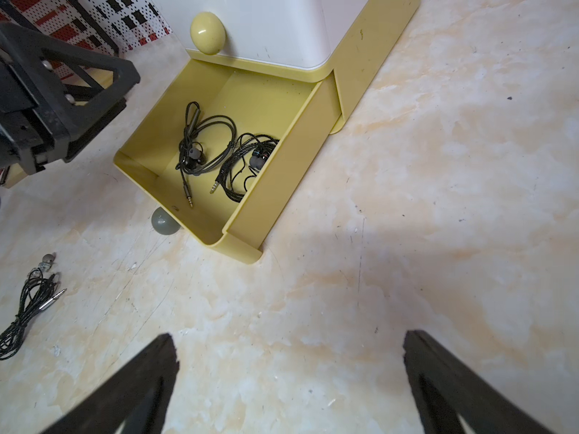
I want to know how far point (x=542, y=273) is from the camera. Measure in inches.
approx. 6.2 in
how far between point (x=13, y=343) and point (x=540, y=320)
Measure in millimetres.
approx. 512 mm
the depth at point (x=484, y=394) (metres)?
approx. 0.068 m
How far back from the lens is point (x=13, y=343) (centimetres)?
approx. 29.2 cm
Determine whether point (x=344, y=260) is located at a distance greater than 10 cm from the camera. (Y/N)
Y
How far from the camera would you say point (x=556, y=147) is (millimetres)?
approx. 180 mm
